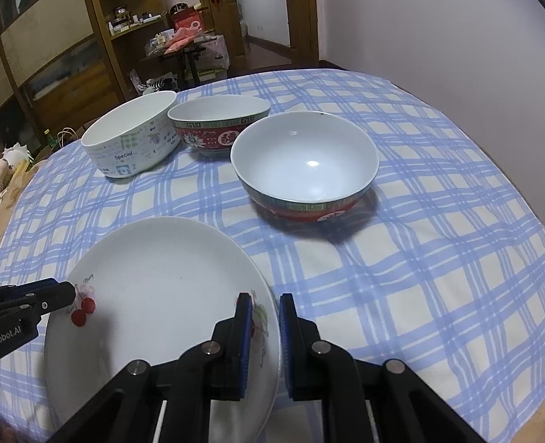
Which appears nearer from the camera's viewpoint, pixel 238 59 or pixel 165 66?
pixel 165 66

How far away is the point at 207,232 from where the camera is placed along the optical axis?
0.158m

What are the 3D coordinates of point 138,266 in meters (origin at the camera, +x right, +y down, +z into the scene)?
(-0.108, 0.035, 0.171)

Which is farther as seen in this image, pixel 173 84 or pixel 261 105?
pixel 173 84

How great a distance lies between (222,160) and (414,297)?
21.7cm

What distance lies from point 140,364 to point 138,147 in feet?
0.826

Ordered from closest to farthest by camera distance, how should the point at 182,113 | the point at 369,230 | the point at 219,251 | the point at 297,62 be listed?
the point at 219,251 < the point at 369,230 < the point at 182,113 < the point at 297,62

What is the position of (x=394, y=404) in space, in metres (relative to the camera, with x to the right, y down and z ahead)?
(0.036, 0.051, 0.048)

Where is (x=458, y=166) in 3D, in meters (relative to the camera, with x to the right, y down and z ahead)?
(0.235, -0.074, 0.235)

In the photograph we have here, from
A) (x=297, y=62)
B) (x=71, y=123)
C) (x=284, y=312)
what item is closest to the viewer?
(x=284, y=312)

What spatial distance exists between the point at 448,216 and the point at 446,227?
1.6 centimetres

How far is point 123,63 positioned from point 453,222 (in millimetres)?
1616

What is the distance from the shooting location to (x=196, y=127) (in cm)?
20.9

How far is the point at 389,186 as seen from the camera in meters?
0.211

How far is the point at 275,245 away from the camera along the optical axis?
18.0 centimetres

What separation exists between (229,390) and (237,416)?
0.057 meters

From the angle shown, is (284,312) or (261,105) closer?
(284,312)

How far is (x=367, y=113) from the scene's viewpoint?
0.305 metres

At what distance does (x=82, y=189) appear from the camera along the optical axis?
27.7 centimetres

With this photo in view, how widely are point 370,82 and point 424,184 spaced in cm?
33.8

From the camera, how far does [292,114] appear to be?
8.17 inches

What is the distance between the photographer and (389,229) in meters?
0.177

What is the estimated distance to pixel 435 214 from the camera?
0.607 ft
